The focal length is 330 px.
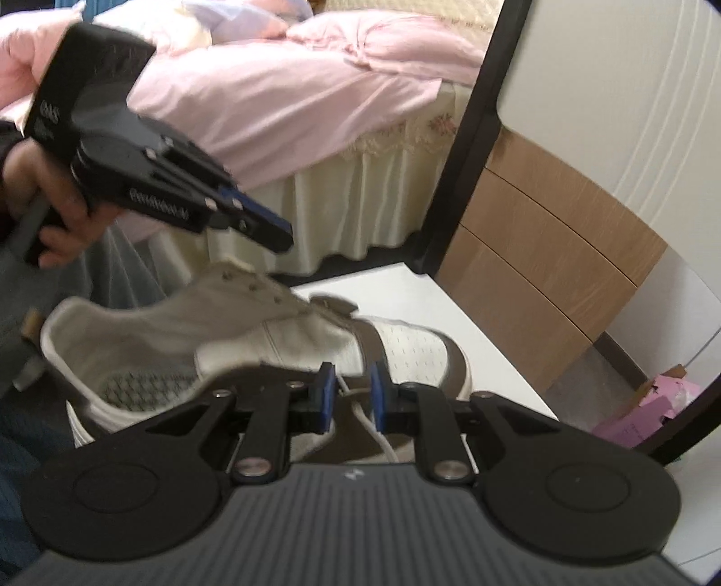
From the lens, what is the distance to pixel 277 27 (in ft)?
2.66

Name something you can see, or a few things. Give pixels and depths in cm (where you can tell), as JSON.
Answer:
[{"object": "thin white lace", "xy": [360, 413]}, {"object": "shoe", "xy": [280, 333], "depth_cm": 20.3}]

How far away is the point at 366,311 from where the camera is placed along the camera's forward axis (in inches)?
12.64

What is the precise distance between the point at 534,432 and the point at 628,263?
535 mm

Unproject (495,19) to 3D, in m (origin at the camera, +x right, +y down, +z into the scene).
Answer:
(0.401, -0.755, 0.640)

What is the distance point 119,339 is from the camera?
0.17 meters

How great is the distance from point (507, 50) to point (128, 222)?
52.6 centimetres

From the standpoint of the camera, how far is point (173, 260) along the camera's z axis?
1.669ft

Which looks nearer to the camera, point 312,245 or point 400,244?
point 312,245

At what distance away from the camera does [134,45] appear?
0.13m

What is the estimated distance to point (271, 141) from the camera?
0.48 m

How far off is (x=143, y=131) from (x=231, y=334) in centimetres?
14.9

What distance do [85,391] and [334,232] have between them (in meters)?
0.62

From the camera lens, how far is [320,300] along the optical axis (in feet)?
0.73

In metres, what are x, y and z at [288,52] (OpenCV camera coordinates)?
(-0.113, -0.433, 0.491)

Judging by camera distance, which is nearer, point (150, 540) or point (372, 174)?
point (150, 540)

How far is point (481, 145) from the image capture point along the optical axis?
11.06 inches

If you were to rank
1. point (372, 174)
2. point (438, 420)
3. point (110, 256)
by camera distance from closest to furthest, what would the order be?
point (438, 420), point (110, 256), point (372, 174)
